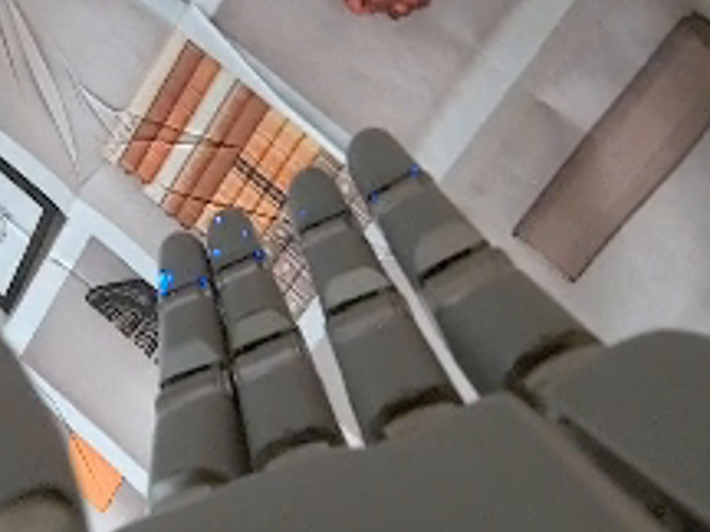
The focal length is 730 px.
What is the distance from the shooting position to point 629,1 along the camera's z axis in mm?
479

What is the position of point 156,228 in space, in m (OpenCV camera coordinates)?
(-0.151, -0.026, 0.531)

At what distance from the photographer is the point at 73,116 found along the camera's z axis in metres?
0.520

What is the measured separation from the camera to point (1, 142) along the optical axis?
0.530 m

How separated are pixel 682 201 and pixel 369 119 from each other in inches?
7.62

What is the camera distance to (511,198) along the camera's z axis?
50.3 cm

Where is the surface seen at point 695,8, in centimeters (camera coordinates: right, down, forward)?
(19.1, -13.8, 47.9)

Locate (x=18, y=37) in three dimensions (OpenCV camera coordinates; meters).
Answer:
(-0.254, -0.158, 0.513)

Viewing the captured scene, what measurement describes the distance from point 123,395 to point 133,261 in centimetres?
10.4

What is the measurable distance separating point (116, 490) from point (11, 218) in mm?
224

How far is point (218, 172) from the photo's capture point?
51.7 centimetres

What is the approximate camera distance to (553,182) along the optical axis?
0.499 metres

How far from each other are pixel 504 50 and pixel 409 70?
58 mm

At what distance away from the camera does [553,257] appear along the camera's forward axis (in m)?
0.507

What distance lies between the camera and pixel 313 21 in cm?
49.2

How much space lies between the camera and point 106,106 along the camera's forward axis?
0.517 meters

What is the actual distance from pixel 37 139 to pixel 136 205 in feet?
0.302

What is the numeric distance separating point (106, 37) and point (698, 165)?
392 mm
